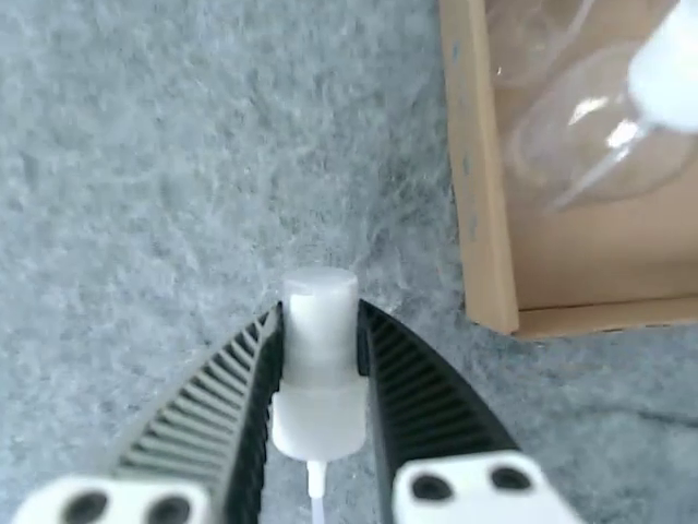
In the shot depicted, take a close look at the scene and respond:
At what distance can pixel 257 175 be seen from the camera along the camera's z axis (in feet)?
0.811

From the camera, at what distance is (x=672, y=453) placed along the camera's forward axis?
22.6 cm

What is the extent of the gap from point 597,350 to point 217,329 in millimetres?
182

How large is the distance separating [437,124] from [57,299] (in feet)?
0.680

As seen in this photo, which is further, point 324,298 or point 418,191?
point 418,191

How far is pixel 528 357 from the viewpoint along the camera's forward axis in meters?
0.236

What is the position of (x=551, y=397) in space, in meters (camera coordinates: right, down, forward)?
(0.096, 0.062, 0.234)

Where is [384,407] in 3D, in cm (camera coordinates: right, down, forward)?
(0.7, 2.8, 9.8)

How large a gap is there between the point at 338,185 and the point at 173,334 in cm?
10.9

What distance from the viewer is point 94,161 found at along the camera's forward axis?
247mm

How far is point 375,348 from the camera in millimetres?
117

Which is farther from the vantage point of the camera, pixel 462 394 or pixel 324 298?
pixel 324 298

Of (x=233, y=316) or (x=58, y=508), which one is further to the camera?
(x=233, y=316)

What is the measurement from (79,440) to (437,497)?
0.217m

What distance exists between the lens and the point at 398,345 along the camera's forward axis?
0.116 meters

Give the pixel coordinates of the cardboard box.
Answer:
(480, 218)

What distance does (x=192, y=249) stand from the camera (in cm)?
24.4

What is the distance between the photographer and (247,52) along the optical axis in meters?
0.250
